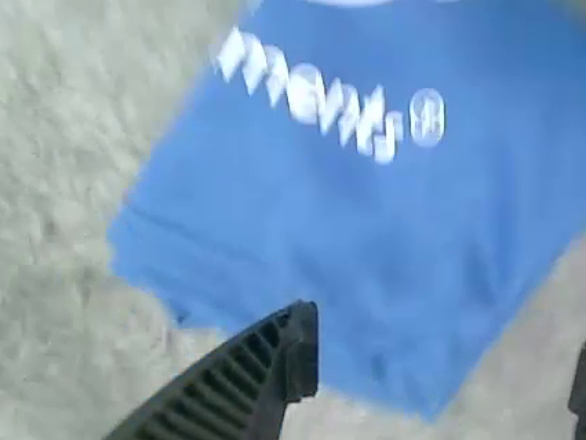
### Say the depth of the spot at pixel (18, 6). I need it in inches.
10.0 in

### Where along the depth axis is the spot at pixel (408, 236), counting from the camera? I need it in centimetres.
24.2 cm

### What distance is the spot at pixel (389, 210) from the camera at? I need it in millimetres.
242 mm

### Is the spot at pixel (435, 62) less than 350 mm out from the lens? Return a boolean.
True

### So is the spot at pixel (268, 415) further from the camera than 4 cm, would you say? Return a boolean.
True

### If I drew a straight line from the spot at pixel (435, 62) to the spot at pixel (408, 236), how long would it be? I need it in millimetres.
67 mm

